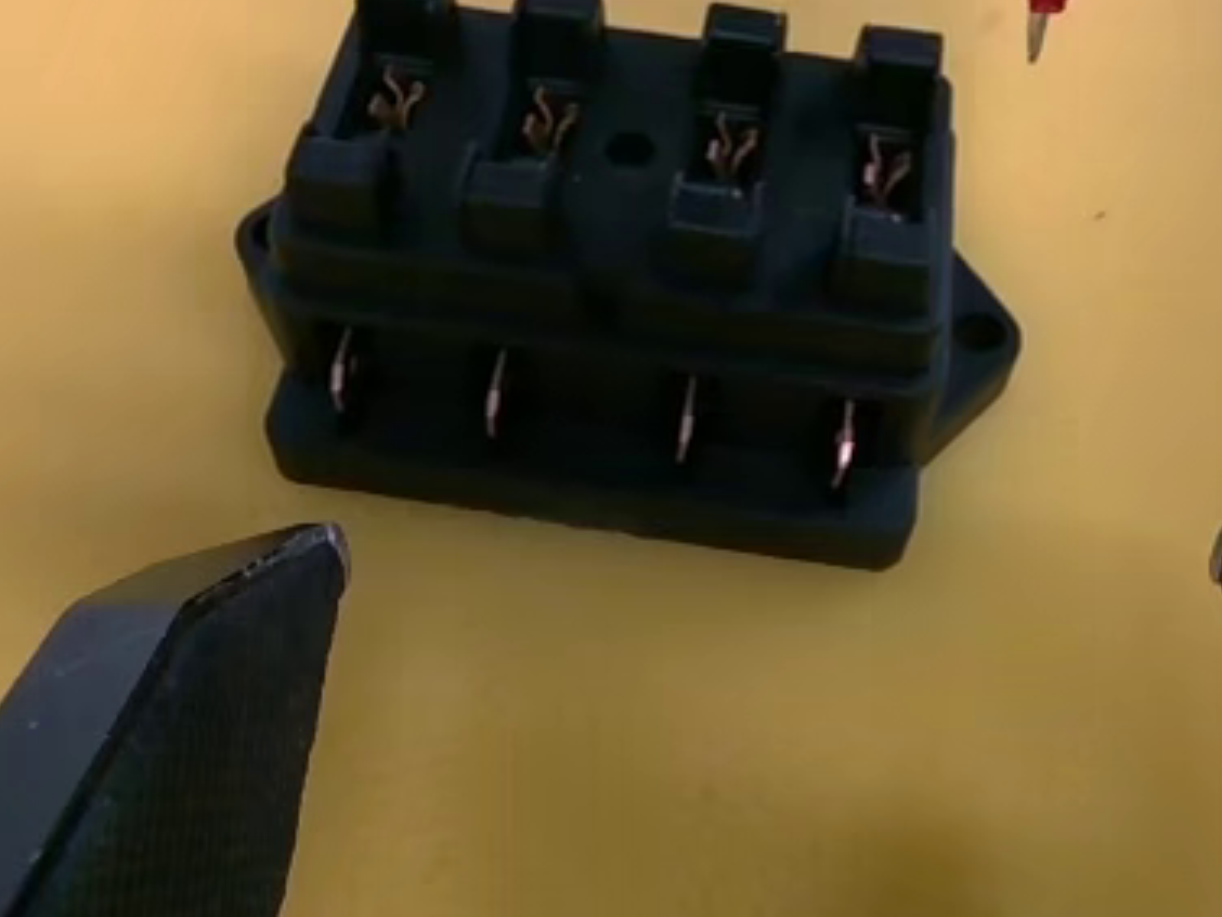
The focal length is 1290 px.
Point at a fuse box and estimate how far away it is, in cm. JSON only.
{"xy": [625, 310], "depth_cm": 12.2}
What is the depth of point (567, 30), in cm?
13.2
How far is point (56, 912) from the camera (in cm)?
5.9
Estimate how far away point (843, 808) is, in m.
0.119
